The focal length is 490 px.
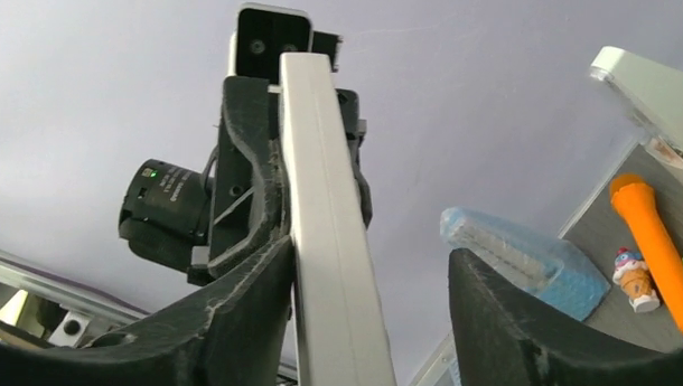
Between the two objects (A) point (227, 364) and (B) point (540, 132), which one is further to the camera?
(B) point (540, 132)

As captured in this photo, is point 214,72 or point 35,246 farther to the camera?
point 35,246

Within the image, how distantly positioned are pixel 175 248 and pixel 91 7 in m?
0.465

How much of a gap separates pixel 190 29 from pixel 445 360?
2.161 feet

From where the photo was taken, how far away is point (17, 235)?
2.493 feet

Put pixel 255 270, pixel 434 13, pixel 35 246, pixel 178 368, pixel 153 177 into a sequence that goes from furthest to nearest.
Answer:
1. pixel 35 246
2. pixel 434 13
3. pixel 153 177
4. pixel 255 270
5. pixel 178 368

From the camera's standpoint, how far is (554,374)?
60mm

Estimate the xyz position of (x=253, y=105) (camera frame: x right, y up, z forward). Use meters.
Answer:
(-0.041, 0.042, 0.235)

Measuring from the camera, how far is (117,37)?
0.649 metres

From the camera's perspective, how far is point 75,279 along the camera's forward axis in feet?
2.600

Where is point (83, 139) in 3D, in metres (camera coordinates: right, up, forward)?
(-0.358, 0.075, 0.703)

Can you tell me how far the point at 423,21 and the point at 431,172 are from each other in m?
0.219

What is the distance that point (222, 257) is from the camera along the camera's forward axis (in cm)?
20.1

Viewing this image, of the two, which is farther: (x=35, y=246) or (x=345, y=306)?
(x=35, y=246)

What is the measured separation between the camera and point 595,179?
2.351 ft

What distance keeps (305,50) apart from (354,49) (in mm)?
395

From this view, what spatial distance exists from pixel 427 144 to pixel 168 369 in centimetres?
67.2

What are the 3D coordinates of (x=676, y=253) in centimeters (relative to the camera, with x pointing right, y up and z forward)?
(35.7, -6.4, 48.5)

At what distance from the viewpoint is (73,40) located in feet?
2.136

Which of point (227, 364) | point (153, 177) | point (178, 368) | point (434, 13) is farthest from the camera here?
point (434, 13)

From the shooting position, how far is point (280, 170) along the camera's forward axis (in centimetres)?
17.2

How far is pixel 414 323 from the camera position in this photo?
847 millimetres

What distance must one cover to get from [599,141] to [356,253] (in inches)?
27.96
